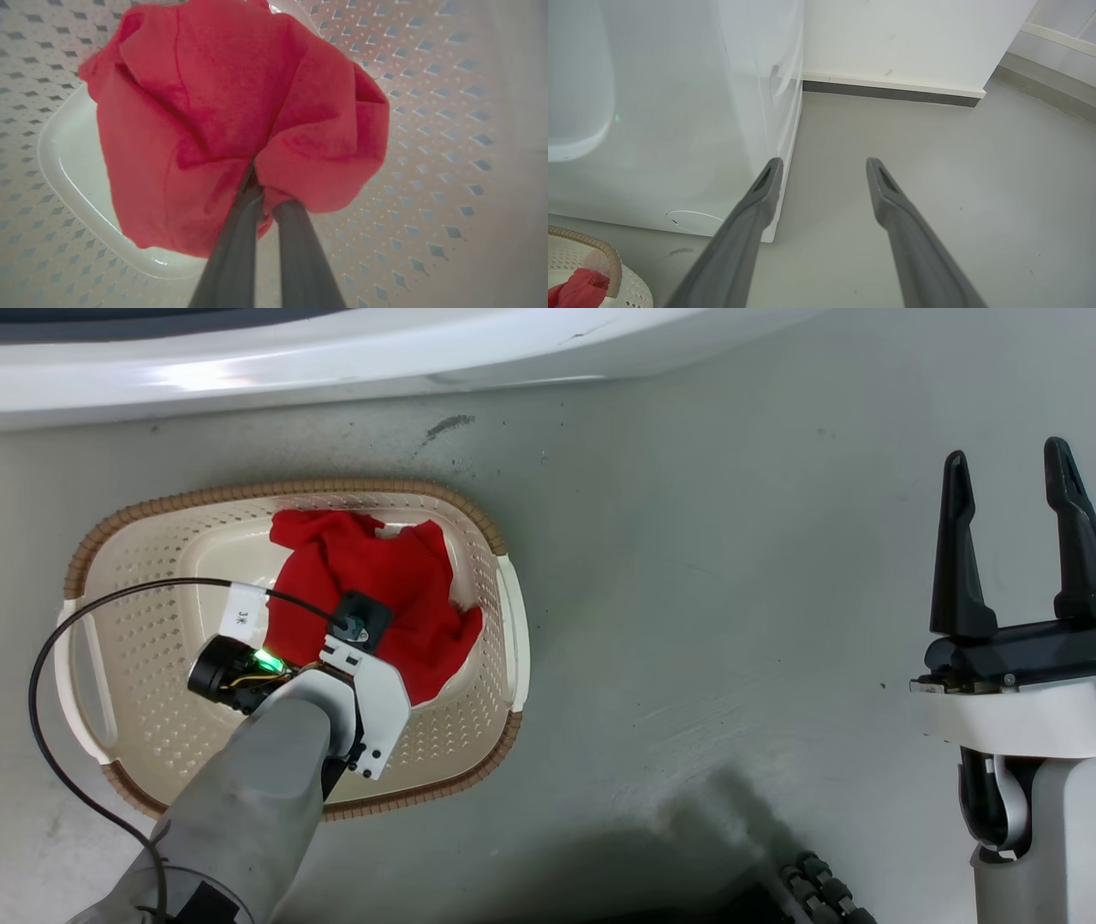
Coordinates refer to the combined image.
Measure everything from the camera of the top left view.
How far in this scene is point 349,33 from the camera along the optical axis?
14.6 centimetres

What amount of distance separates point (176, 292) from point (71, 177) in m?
0.139

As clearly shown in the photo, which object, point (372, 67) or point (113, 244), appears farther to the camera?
point (113, 244)

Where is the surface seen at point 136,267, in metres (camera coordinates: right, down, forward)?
(-0.127, 0.112, 0.195)

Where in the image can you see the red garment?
[222,98]

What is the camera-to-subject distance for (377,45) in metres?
0.136

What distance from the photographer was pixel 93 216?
7.30 inches

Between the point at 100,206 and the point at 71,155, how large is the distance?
0.168ft

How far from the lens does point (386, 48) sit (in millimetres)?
131

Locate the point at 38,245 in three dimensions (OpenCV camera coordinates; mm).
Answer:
(-166, 69, 141)

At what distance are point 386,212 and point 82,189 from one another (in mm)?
255

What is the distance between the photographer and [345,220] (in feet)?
0.569

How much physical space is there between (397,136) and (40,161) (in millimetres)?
276

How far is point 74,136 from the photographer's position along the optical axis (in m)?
0.176

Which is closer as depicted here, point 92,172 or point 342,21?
point 342,21

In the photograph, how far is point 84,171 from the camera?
0.610 ft

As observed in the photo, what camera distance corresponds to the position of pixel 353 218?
169 mm
